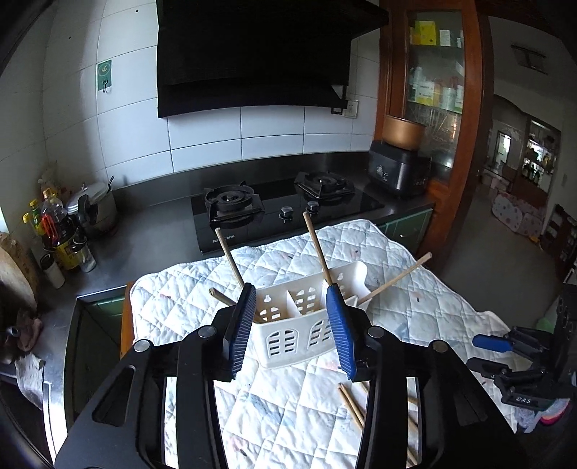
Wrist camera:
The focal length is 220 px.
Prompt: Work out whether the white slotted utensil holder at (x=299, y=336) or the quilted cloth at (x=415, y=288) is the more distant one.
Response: the quilted cloth

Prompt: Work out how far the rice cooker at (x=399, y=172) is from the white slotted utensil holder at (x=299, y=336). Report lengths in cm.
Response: 91 cm

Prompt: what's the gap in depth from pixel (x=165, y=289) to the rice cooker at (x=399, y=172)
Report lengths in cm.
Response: 46 cm

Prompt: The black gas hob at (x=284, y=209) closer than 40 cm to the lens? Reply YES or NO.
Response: NO

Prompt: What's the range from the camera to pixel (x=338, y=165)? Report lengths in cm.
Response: 124 cm

